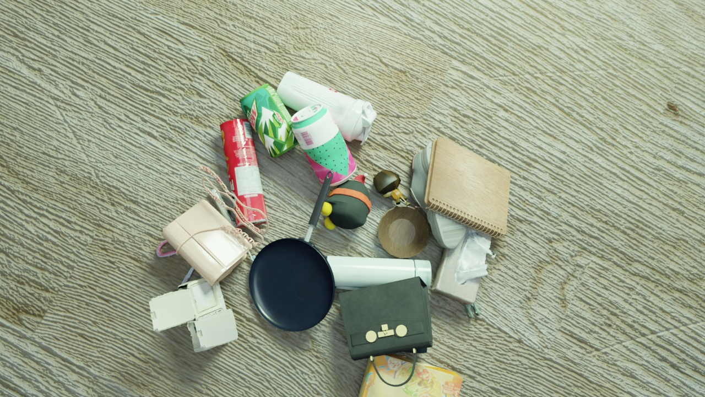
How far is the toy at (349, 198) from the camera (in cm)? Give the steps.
Edge pixels: (355, 176), (355, 228)
Real span parallel to the image plane ≈ 11.4 cm
Span in the image = 228 - 176 = 52 px
Focal length ≈ 510 px
Distance from the camera = focal length · real span / span in the image = 510 · 11.4 / 52 = 111.8 cm
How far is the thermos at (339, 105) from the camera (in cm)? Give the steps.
Edge pixels: (277, 88), (371, 126)
Real span parallel to the image plane ≈ 22.6 cm
Span in the image = √((371 - 277)² + (126 - 88)²) = 101 px
Distance from the camera = focal length · real span / span in the image = 510 · 22.6 / 101 = 114.1 cm
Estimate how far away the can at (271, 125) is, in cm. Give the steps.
Edge pixels: (252, 90), (289, 150)
Real span parallel to the image plane ≈ 15.2 cm
Span in the image = √((289 - 252)² + (150 - 90)²) = 70 px
Distance from the camera = focal length · real span / span in the image = 510 · 15.2 / 70 = 110.7 cm
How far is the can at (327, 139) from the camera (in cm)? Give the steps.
Edge pixels: (303, 108), (343, 183)
Real span parallel to the image plane ≈ 18.1 cm
Span in the image = √((343 - 303)² + (183 - 108)²) = 85 px
Distance from the camera = focal length · real span / span in the image = 510 · 18.1 / 85 = 108.6 cm
